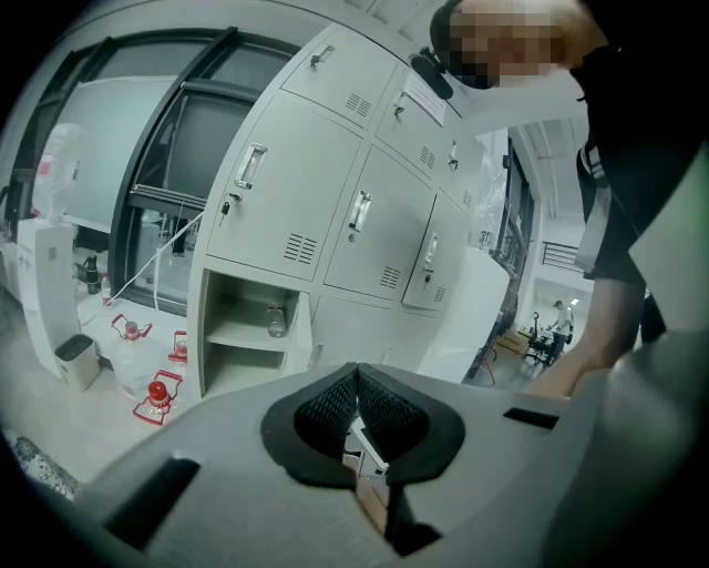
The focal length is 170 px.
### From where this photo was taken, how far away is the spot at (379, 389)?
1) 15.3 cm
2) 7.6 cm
2

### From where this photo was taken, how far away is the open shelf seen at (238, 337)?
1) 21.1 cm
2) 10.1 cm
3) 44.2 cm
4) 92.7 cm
3

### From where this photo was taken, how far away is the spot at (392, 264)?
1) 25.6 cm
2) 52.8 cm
2

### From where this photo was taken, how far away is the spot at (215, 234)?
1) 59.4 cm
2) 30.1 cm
2

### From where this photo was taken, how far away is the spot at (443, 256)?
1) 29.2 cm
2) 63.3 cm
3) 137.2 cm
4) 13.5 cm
2

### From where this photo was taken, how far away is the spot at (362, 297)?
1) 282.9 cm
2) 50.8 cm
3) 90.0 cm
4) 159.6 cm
2

